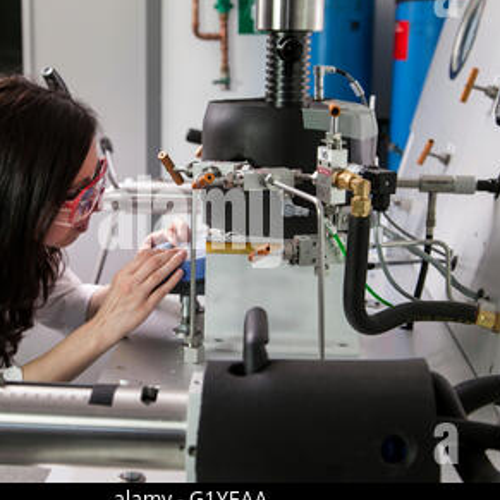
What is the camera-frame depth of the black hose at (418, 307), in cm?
78.9
